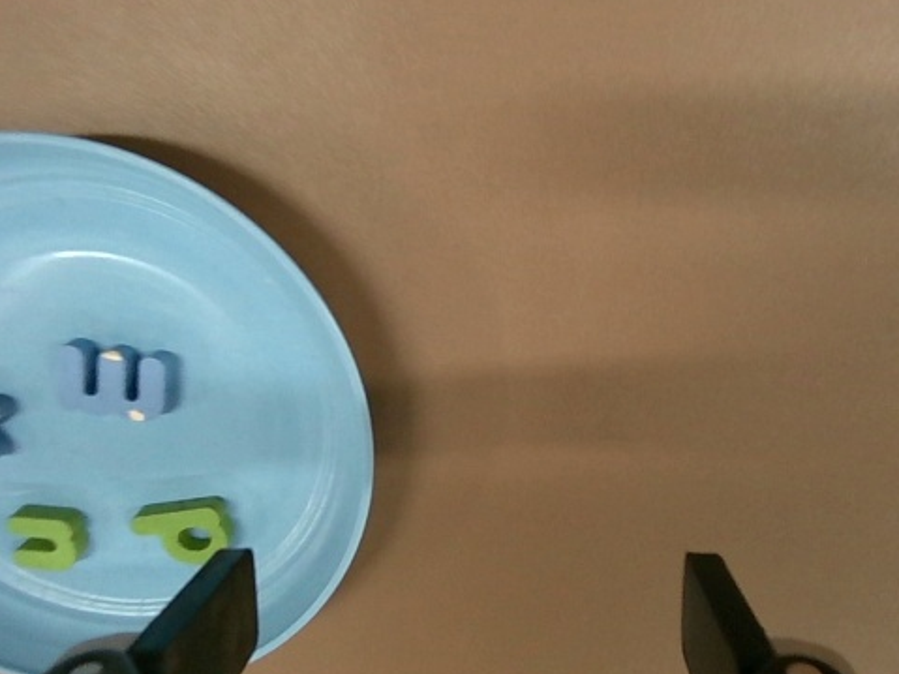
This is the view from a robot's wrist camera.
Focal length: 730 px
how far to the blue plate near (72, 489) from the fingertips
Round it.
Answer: About 18 cm.
